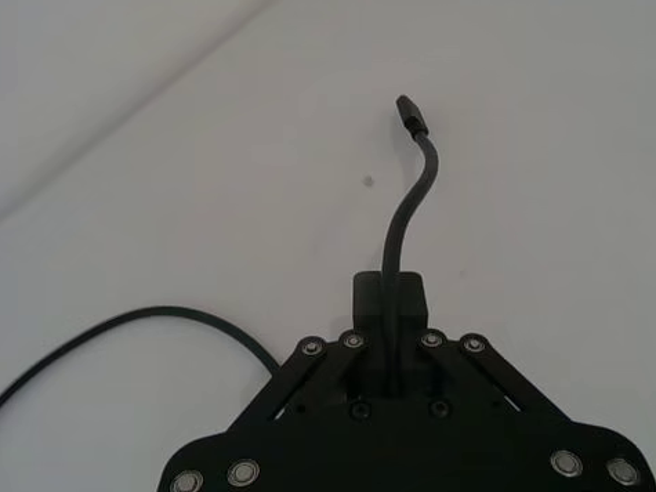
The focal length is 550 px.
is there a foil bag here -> no
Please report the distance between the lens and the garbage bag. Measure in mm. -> not in this picture
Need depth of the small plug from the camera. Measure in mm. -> roughly 245 mm
